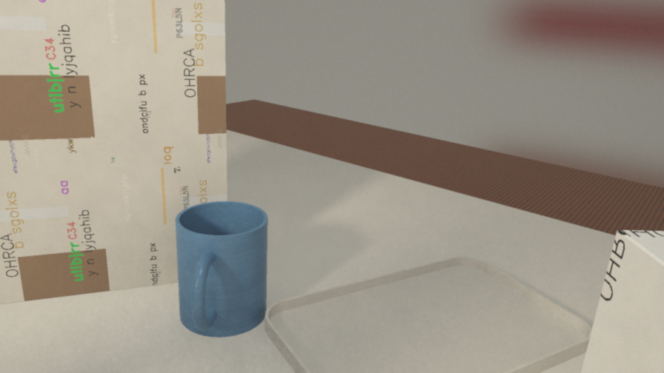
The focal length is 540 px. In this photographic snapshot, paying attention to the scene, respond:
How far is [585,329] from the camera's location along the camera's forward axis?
475mm

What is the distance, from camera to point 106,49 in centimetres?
43.7

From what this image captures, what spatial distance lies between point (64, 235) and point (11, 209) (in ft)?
0.153

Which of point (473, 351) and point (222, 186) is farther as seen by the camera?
point (222, 186)

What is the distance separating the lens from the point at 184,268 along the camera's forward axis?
43.9 centimetres

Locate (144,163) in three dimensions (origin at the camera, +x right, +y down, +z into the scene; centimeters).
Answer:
(-16.7, -2.0, 47.8)

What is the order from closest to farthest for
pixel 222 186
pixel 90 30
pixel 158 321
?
1. pixel 90 30
2. pixel 158 321
3. pixel 222 186

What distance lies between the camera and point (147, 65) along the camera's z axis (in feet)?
1.482

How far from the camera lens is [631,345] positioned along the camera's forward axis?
185 millimetres

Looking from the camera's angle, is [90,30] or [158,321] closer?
[90,30]

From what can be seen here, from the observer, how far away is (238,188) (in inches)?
31.03

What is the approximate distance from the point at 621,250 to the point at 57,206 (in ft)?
1.433

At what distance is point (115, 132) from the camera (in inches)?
18.16

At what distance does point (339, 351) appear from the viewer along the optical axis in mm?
435

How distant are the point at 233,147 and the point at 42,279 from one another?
21.08 inches

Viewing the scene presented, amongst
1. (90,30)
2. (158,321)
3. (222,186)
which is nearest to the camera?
(90,30)

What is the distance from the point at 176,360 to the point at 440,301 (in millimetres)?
247

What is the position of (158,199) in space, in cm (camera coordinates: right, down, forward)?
(-15.9, 1.2, 49.3)

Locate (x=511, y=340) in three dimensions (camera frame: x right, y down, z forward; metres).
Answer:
(0.154, 0.133, 0.462)

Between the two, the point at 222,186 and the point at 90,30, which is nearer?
the point at 90,30

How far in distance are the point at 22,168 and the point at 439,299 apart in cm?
38.8

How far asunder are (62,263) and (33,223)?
45mm

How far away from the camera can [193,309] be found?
399 millimetres
